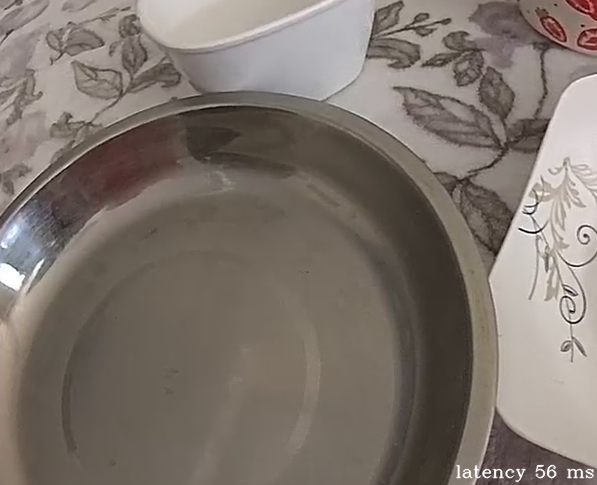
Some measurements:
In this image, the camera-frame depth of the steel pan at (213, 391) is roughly 20.9 centimeters.
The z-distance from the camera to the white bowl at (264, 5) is 30.8 centimeters.
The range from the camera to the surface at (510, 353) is 16.2 centimeters.
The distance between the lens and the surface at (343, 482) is 17.8 centimeters.
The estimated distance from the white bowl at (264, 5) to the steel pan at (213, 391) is 21.7 centimeters.
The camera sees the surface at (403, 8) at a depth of 30.7 centimeters.
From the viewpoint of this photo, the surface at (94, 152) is 25.3 centimeters away.
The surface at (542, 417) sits 15.0 centimeters from the camera.
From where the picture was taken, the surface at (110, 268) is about 25.4 centimeters away.
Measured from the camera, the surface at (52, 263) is 25.8 centimeters away.
